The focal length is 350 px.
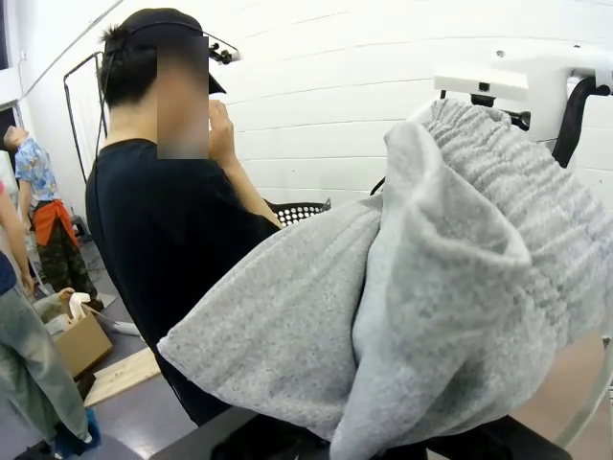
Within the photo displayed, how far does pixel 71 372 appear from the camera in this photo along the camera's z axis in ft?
6.107

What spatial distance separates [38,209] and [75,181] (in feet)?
5.059

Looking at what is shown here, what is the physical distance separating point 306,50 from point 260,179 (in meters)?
0.883

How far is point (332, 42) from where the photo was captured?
1.618m

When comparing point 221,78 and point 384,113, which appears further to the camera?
point 221,78

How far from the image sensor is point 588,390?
19.47 inches

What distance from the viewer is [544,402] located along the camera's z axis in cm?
51.6

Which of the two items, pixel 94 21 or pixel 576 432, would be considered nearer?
pixel 576 432

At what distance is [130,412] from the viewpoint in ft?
5.392

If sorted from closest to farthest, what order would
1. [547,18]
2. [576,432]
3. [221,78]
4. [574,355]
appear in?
[576,432]
[574,355]
[547,18]
[221,78]

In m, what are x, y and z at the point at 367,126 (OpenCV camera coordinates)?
(0.316, -0.570, 1.726)

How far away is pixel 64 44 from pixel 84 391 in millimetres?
3339

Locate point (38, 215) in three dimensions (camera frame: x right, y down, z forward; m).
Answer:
(-2.121, -0.162, 2.166)

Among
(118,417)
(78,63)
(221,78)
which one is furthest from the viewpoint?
(78,63)

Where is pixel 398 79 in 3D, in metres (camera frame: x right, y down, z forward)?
(0.455, -0.771, 1.551)

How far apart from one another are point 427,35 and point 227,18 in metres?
1.208

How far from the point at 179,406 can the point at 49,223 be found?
1782mm

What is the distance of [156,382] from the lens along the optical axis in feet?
6.061

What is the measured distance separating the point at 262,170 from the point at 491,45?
1.526m

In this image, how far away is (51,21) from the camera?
2598mm

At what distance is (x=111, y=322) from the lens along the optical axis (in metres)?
2.338

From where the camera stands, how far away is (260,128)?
6.739 ft
